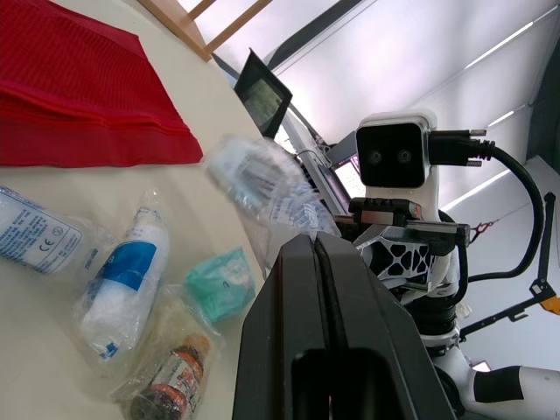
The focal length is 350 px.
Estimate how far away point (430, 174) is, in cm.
20.2
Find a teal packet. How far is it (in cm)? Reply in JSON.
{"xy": [220, 283], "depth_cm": 25.4}
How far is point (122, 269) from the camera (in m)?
0.188
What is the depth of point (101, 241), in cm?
19.2
